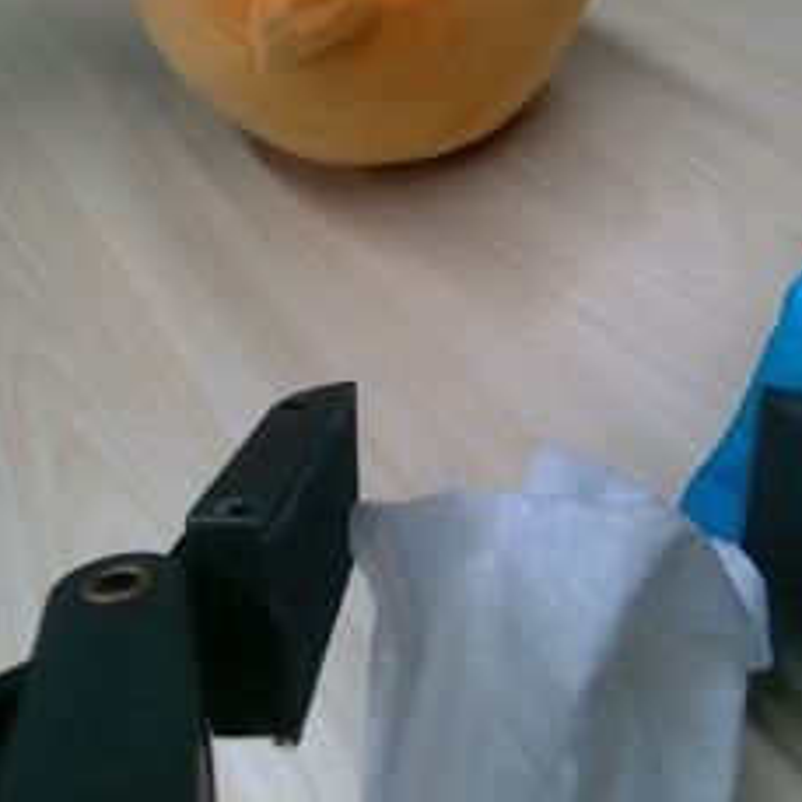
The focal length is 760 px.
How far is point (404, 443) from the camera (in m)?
0.184
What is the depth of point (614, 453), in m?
0.174
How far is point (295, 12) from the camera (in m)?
0.181
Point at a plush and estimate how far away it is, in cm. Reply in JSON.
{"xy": [369, 57], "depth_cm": 19.4}
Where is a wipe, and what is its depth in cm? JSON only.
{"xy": [569, 635], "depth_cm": 8.4}
